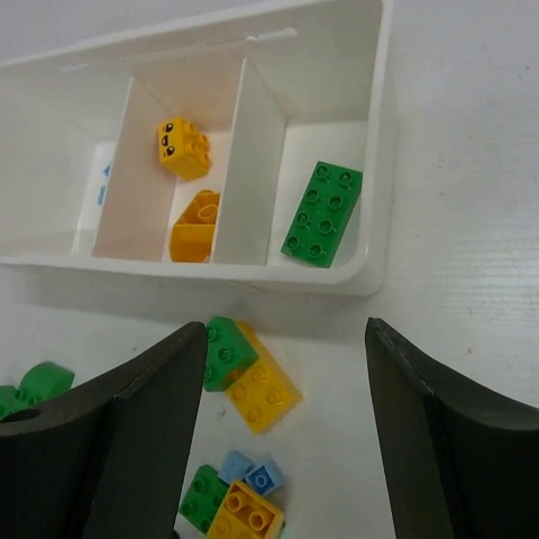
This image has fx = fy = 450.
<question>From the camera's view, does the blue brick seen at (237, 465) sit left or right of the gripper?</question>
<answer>left</answer>
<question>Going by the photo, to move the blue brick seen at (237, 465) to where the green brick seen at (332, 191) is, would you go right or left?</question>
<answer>right</answer>
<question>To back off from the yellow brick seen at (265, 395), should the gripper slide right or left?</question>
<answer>right</answer>
